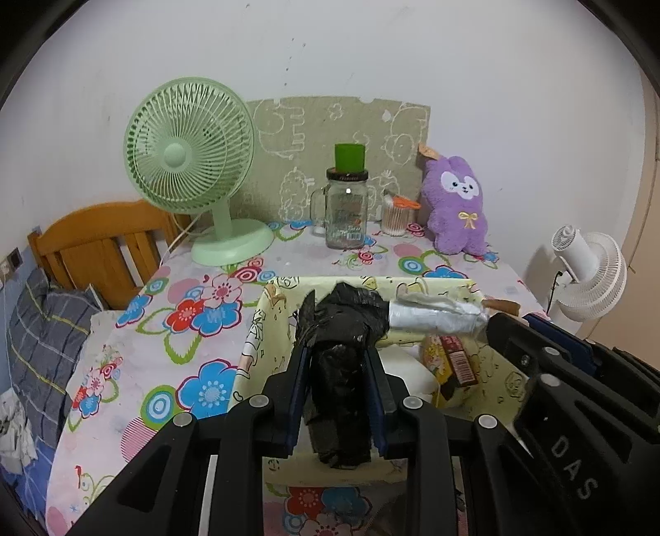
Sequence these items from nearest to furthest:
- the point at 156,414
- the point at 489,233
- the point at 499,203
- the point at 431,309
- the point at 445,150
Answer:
the point at 431,309
the point at 156,414
the point at 445,150
the point at 499,203
the point at 489,233

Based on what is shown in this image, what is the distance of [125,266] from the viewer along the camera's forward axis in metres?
0.60

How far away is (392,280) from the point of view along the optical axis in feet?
0.71

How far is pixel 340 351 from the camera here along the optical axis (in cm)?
10.1

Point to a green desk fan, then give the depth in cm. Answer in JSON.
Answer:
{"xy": [194, 165], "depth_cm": 27.4}

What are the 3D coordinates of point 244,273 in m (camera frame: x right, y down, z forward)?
(-0.144, -0.024, 0.398)

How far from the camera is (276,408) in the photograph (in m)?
0.07

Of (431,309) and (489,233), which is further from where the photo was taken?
(489,233)

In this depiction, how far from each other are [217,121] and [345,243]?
29.2 centimetres

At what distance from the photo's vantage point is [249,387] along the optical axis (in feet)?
0.47

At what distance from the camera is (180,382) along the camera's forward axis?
0.756 ft

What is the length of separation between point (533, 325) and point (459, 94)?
541mm

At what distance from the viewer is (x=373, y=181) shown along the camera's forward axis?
51.3 centimetres

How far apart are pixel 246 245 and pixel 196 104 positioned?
26.2cm

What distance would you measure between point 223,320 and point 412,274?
0.958ft

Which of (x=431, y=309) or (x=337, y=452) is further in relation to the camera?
(x=431, y=309)

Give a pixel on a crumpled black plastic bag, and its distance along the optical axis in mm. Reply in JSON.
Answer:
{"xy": [345, 326], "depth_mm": 112}

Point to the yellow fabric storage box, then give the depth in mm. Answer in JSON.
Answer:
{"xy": [264, 330], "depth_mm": 181}

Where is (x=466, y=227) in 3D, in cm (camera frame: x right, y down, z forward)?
(25.1, -11.4, 42.1)

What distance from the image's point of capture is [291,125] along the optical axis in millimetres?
436

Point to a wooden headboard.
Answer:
(99, 243)
